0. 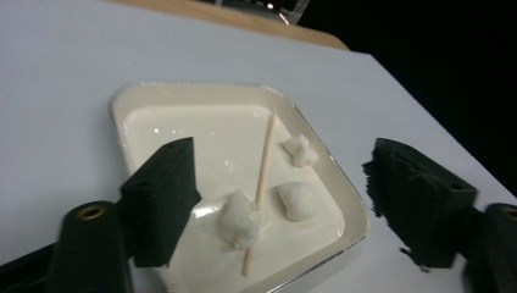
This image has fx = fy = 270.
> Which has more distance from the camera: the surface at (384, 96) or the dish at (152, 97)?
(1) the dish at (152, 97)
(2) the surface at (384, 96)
2
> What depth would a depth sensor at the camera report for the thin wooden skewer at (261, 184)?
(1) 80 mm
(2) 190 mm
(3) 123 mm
2
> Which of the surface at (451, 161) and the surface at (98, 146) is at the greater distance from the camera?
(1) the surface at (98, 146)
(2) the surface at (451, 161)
2
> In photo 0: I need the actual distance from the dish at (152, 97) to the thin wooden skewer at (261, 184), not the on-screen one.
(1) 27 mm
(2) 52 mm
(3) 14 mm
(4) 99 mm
4
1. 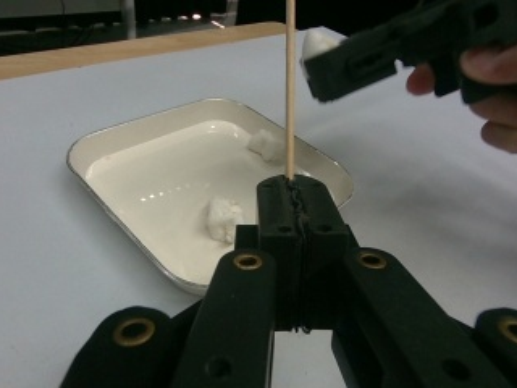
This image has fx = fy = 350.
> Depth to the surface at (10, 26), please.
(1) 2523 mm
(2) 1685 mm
2
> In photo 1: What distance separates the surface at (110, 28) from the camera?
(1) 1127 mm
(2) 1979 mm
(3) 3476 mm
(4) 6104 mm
2
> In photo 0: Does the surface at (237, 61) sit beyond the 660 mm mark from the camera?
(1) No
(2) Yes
1
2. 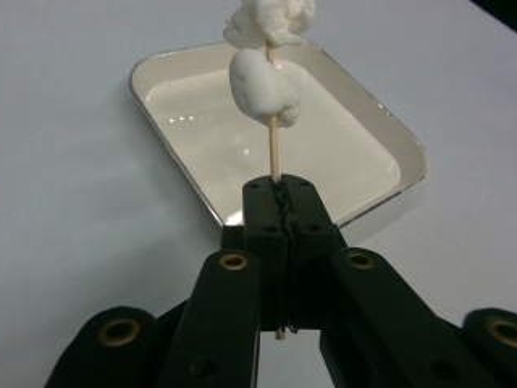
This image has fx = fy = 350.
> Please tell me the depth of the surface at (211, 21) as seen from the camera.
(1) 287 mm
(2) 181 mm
1
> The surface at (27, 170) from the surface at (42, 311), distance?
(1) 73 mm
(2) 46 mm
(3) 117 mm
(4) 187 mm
1
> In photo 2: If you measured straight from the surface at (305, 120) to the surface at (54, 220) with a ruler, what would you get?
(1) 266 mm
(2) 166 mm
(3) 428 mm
2
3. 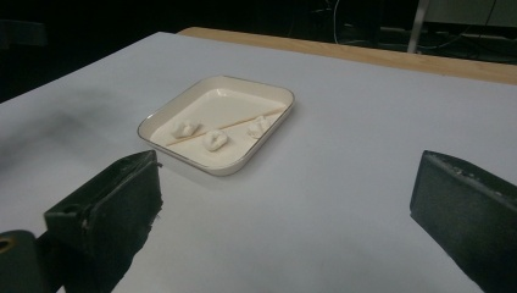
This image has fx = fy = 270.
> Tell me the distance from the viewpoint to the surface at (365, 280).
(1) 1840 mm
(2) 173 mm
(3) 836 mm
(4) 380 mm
2
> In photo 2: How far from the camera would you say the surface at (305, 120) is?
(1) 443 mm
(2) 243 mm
2
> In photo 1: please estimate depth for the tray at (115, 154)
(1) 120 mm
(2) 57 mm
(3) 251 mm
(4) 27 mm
3
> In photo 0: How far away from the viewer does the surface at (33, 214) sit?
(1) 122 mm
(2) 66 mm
1
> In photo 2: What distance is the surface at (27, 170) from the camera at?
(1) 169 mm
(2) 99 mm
1
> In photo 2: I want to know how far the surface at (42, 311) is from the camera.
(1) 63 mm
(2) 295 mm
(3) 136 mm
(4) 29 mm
3
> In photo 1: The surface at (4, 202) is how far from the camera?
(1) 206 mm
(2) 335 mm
1
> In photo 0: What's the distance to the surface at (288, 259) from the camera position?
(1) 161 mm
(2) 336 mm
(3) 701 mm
1
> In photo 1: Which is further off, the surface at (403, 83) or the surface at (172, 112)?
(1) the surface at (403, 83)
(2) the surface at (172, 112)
1
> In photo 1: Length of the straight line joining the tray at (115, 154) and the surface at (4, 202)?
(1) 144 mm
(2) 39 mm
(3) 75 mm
3
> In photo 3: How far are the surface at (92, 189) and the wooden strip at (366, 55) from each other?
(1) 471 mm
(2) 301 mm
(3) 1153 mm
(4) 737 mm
1
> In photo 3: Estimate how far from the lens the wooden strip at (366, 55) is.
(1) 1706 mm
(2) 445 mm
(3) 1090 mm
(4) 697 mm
2
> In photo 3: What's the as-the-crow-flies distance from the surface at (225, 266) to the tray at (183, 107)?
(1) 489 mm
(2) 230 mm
2
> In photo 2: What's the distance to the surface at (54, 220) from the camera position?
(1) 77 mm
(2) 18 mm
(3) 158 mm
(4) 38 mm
3
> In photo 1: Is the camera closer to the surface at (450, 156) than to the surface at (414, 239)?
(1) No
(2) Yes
1
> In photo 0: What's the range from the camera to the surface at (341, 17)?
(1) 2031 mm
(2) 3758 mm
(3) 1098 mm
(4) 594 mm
3
